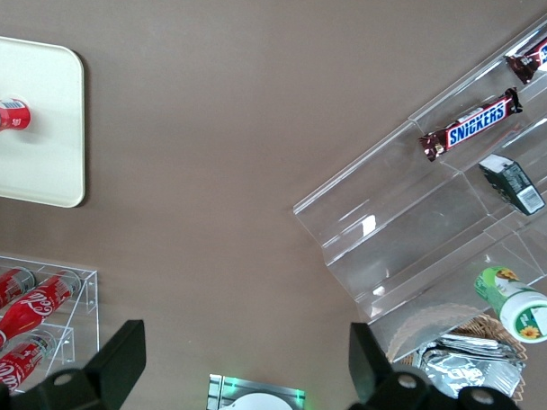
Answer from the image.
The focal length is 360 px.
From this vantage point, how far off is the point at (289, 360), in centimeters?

70.5

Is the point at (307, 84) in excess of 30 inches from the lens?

No

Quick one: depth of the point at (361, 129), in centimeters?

55.3

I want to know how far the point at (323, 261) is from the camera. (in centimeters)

62.7

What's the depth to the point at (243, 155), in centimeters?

58.1

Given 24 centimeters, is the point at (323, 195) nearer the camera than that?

No

